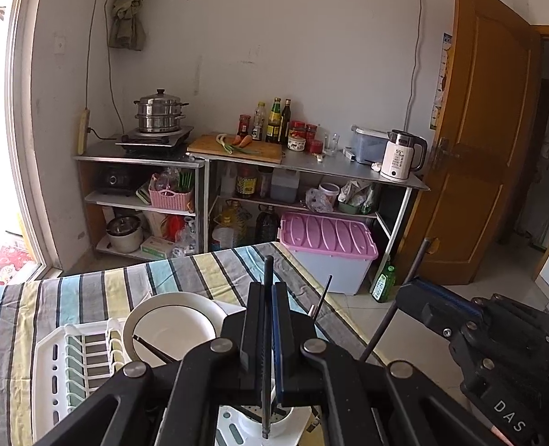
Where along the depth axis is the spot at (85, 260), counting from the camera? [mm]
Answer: 1389 mm.
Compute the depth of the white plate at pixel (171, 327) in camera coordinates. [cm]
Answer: 36.7 cm.
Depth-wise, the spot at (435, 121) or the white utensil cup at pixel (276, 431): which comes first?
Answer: The white utensil cup at pixel (276, 431).
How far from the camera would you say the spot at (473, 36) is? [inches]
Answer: 36.3 in.
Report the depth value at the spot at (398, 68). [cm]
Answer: 138.1 cm.
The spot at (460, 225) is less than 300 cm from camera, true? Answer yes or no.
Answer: Yes.
